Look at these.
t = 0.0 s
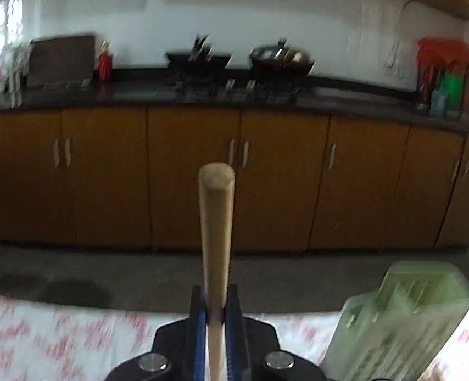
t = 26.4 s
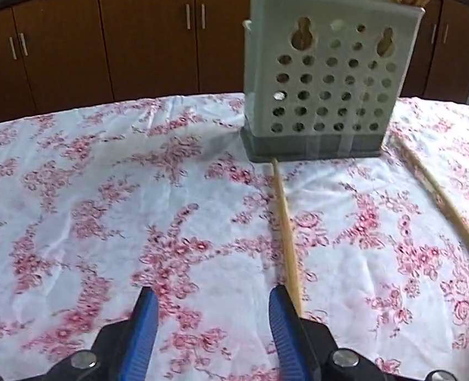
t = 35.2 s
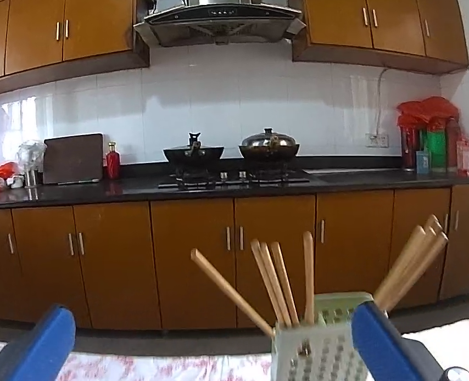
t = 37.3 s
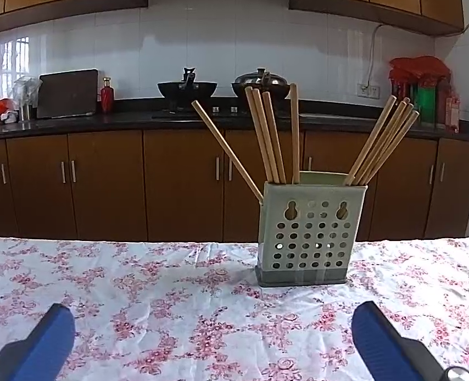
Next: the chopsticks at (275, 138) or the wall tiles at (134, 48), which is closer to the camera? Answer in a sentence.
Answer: The chopsticks are in front.
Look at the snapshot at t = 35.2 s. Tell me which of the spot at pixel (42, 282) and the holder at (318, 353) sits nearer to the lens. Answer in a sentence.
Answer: The holder at (318, 353) is closer to the camera.
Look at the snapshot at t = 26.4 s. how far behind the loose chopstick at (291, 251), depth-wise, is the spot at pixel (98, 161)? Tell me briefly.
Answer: by 0.08 m
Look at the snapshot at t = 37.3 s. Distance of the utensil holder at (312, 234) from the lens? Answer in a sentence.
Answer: The camera is 0.42 m from the utensil holder at (312, 234).
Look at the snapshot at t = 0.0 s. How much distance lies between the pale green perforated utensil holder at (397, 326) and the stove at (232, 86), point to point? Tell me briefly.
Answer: ~1.36 m
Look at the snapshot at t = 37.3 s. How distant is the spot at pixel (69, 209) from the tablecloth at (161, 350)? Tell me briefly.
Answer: Straight line: 1.46 m.
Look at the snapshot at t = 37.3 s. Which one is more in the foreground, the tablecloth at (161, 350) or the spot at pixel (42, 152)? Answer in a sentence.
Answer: I'd say the tablecloth at (161, 350).
